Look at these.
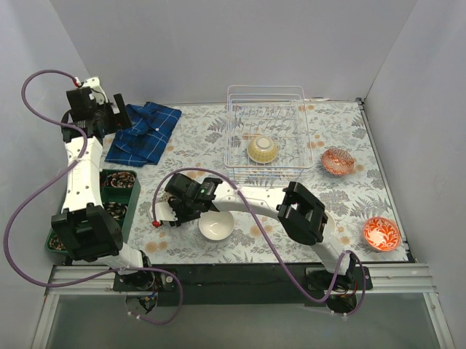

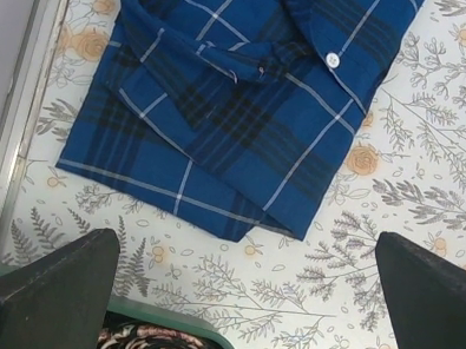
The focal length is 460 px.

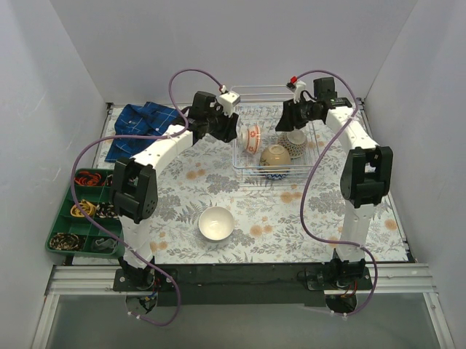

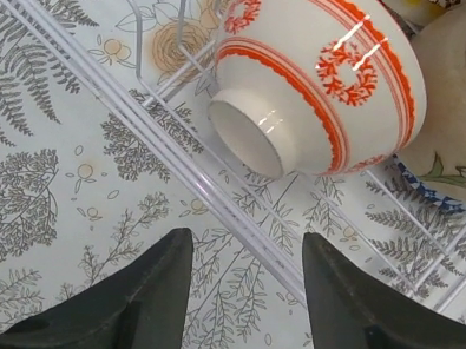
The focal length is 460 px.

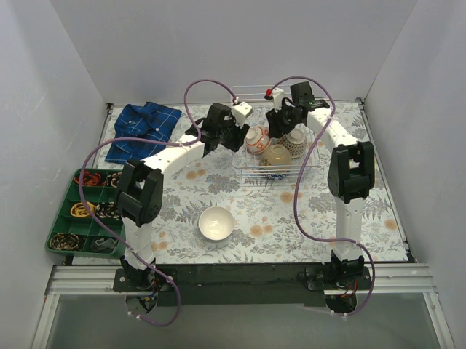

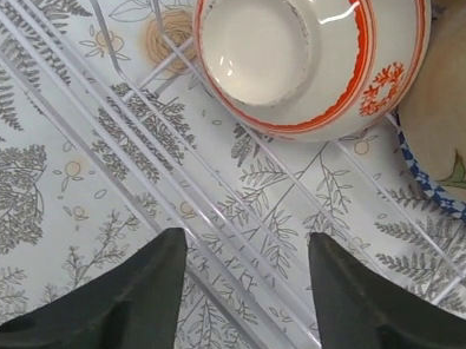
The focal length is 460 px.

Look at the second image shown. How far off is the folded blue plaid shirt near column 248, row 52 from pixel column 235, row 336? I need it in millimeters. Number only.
238
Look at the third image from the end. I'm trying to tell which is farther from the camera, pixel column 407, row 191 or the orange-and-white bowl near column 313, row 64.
pixel column 407, row 191
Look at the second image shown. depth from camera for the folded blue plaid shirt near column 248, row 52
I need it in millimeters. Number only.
380
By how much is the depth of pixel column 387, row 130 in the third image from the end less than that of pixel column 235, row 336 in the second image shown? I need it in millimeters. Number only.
191
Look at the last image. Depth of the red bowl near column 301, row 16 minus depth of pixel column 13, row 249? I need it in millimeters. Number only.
-102
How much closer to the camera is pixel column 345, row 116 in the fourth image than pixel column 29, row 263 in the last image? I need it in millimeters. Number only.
81
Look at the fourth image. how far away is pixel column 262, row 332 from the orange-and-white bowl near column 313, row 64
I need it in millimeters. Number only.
175
